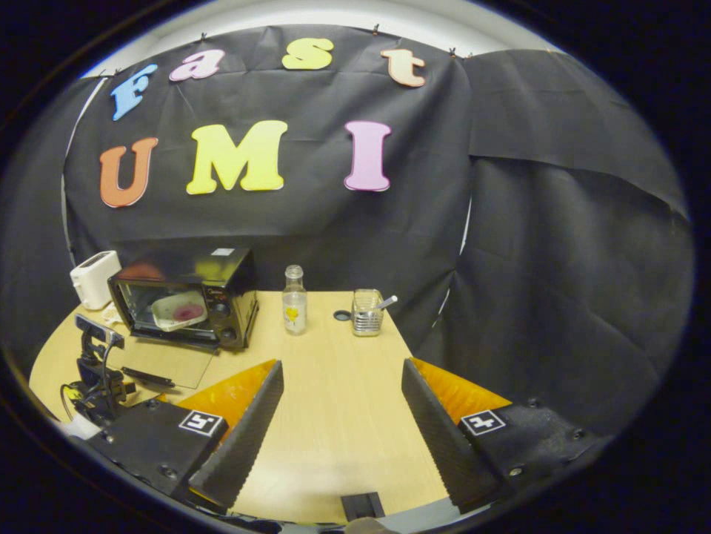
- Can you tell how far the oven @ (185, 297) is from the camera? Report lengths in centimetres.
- Roughly 49.5 cm.
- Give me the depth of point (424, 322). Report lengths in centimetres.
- Roughly 99.8 cm.
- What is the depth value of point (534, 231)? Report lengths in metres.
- Roughly 0.555 m.
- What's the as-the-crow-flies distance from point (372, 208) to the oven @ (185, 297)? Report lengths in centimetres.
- Roughly 65.6 cm.
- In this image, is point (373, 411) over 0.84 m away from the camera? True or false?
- False.
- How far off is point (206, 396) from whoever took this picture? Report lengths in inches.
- Roughly 3.2 in.
